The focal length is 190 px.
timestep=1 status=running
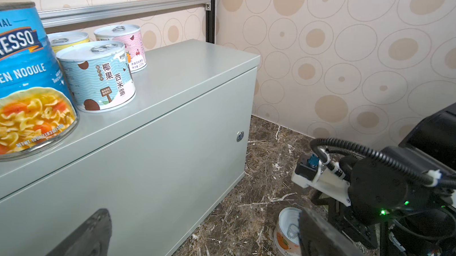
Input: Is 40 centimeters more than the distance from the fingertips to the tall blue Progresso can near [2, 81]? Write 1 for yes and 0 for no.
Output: 1
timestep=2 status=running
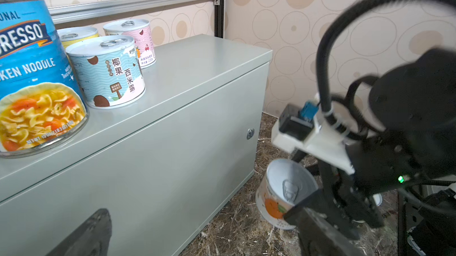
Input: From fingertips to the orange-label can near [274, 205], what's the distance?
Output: 21.4 centimeters.
